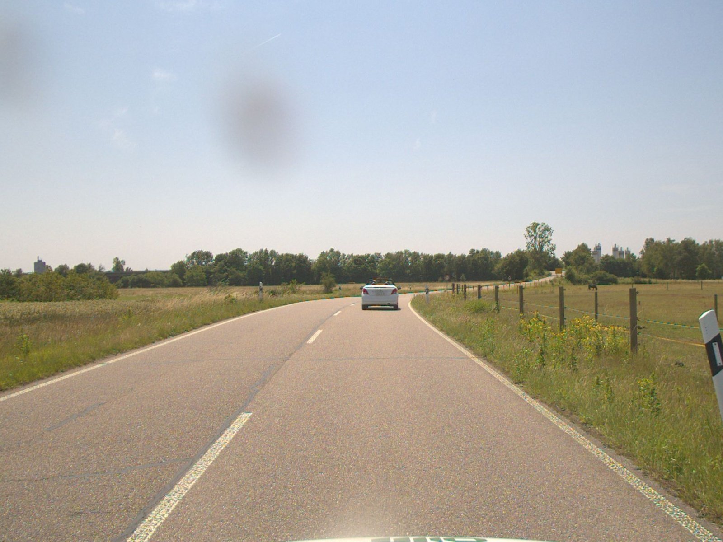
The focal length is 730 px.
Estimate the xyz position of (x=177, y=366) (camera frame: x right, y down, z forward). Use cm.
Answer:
(-303, 150, 1217)

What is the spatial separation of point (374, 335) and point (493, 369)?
6817 mm

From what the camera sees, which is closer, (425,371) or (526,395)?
(526,395)

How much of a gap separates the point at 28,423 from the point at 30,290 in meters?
63.5

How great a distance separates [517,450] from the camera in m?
6.34

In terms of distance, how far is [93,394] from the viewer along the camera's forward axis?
30.7ft

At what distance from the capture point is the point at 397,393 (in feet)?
30.5

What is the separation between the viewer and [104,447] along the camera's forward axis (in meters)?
6.45

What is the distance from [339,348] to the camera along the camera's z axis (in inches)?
591

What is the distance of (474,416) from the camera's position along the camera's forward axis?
7844 millimetres

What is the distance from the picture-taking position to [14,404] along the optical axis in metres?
8.76

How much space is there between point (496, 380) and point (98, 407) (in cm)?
538

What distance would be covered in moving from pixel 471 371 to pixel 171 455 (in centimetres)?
620

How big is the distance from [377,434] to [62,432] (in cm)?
306

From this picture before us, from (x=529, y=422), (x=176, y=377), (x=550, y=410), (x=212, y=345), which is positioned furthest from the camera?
(x=212, y=345)

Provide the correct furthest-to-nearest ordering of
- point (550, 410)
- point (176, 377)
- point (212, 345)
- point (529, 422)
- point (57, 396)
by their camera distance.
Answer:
point (212, 345), point (176, 377), point (57, 396), point (550, 410), point (529, 422)

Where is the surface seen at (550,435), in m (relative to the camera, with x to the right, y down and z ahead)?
(1.80, 1.49, 6.87)

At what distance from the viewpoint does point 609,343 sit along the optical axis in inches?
529

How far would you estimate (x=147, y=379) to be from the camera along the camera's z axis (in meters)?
10.7

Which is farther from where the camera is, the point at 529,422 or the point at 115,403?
the point at 115,403

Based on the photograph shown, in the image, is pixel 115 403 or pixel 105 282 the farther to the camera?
pixel 105 282

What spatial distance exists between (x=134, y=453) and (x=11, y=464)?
937 millimetres

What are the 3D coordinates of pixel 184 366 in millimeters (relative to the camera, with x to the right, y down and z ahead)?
(-2971, 1521, 12362)
